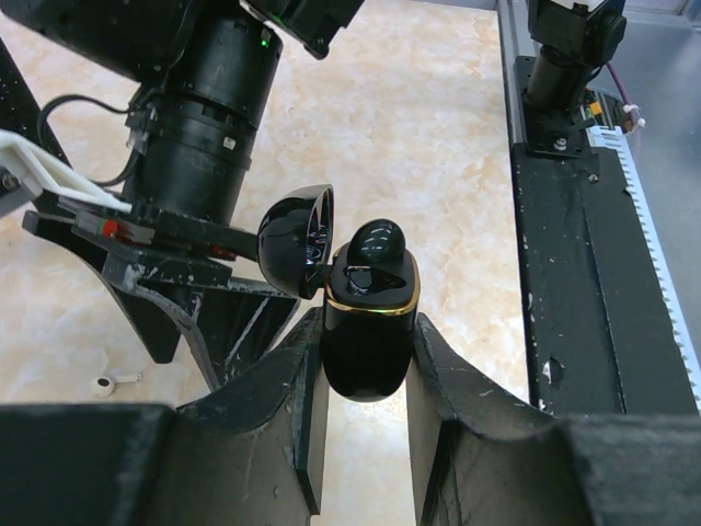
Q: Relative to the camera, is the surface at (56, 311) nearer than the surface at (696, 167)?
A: yes
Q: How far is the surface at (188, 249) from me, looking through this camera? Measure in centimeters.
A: 23.5 centimeters
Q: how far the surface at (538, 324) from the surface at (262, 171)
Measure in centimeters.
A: 29.5 centimeters
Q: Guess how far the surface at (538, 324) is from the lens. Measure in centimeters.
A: 37.5 centimeters
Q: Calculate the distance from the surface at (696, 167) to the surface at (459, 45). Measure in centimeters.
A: 33.4 centimeters
